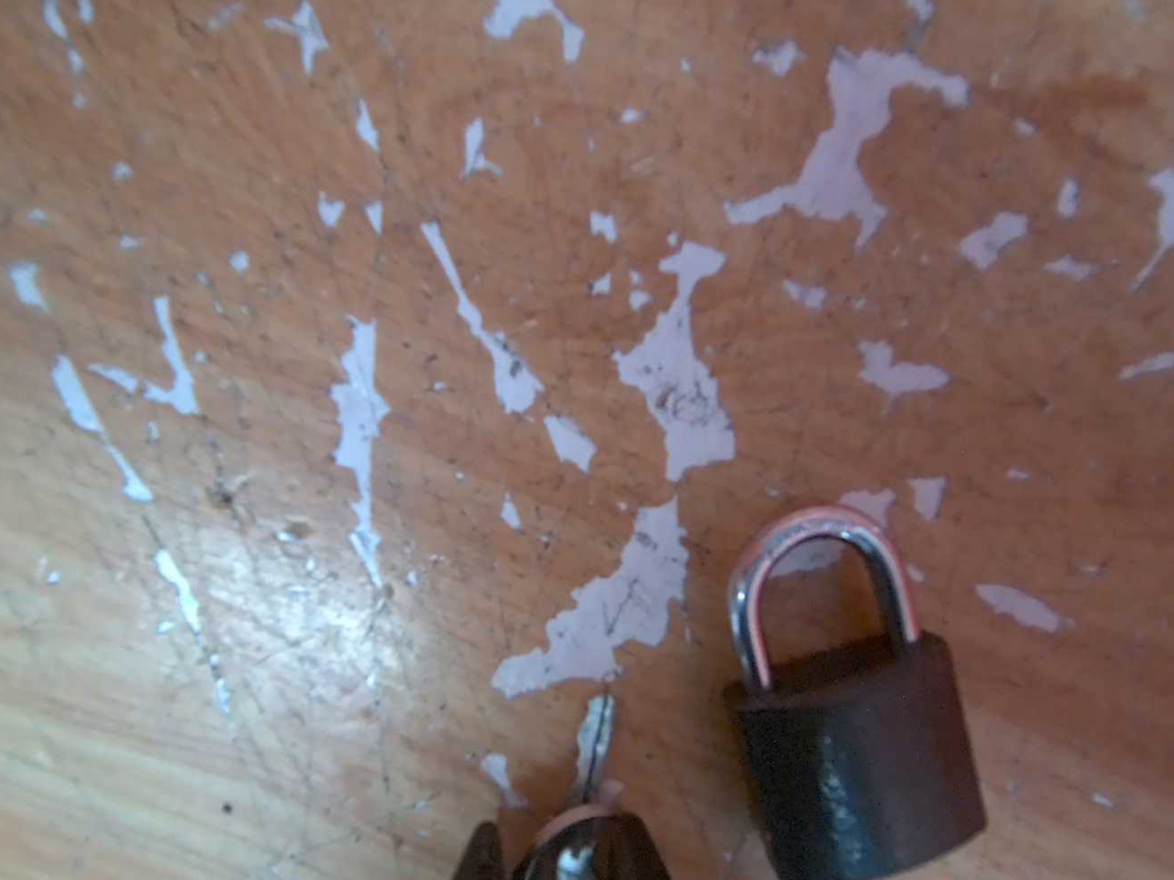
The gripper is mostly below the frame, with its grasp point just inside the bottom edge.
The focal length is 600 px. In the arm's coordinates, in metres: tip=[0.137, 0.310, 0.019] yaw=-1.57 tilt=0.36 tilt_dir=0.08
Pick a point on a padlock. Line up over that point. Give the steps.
Padlock: at (851, 726)
Spot straight below the gripper: (553, 849)
Offset right in the image ≈ 0.042 m
Offset up in the image ≈ 0.022 m
Image right, in the arm's axes = (cos(yaw), sin(yaw)) = (cos(-1.57), sin(-1.57)) = (0.001, -1.000)
Image up, in the arm's axes = (-sin(yaw), cos(yaw)) = (1.000, 0.001)
Move = offset right * image right + offset up * image up = 0.042 * (0.001, -1.000) + 0.022 * (1.000, 0.001) = (0.022, -0.042) m
Target = tip + move = (0.137, 0.310) + (0.022, -0.042) = (0.159, 0.268) m
Length of the move = sqrt(0.022^2 + (-0.042)^2) = 0.047 m
Already lined up (within 0.02 m)? 0.047 >= 0.02, so no
